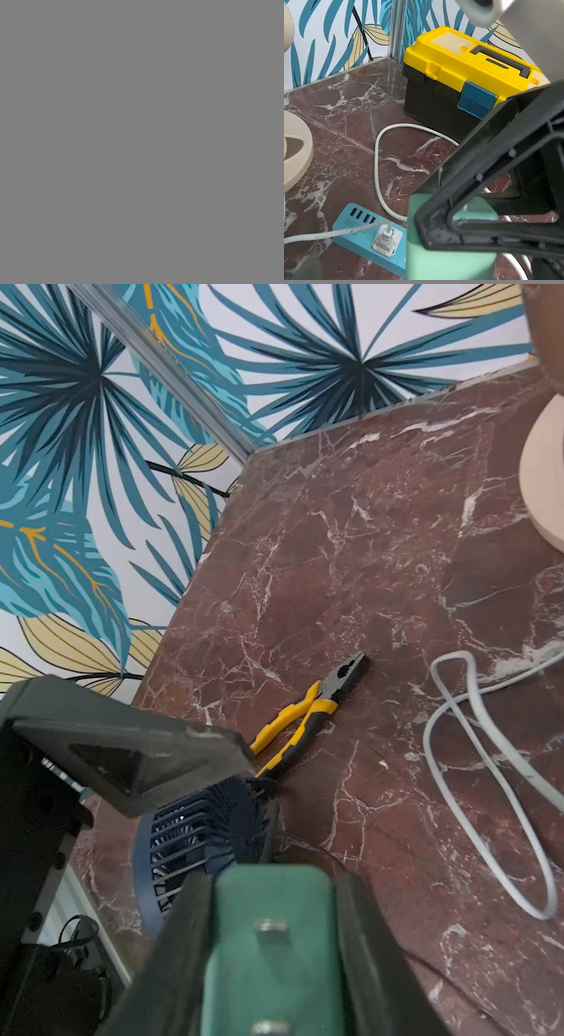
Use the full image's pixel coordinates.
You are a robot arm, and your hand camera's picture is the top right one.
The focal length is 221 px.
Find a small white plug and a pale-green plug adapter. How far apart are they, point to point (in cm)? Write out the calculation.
Small white plug: pixel (384, 240), depth ≈ 31.2 cm
Pale-green plug adapter: pixel (445, 276), depth ≈ 9.5 cm
Gap across the image ≈ 10.7 cm
Depth gap = 31.2 - 9.5 = 21.7 cm
Total distance = √(gap across the image² + depth gap²) = √(10.7² + 21.7²) = 24.2 cm
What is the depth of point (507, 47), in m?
0.581
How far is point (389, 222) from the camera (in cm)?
33.4
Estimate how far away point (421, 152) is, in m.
0.489
